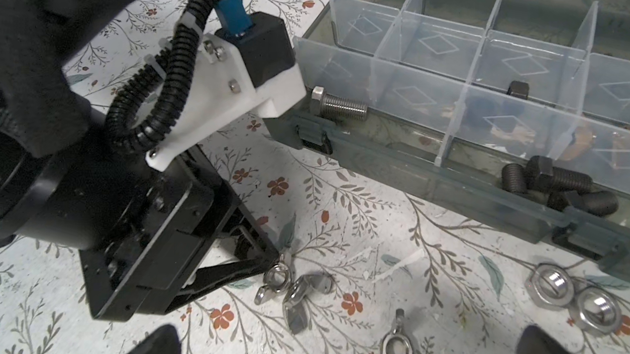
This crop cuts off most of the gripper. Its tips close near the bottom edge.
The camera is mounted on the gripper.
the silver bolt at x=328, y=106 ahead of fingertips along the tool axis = 0.220 meters
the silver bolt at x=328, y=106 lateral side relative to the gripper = left
